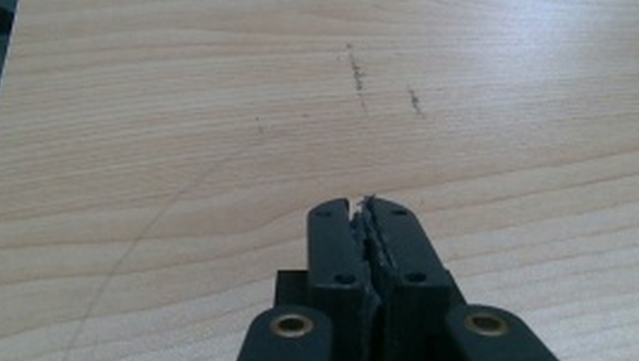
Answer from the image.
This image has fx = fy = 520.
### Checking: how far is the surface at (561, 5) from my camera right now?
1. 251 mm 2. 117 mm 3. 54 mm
1.

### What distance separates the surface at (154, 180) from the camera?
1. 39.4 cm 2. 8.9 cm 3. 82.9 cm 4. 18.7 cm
4.

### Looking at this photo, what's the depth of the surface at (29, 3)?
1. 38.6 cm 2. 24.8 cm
2.

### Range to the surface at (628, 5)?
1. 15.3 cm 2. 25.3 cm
2.

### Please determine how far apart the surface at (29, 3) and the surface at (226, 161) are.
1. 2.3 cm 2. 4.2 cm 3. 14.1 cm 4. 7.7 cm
3.

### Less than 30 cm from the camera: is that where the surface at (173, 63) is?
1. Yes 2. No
1.

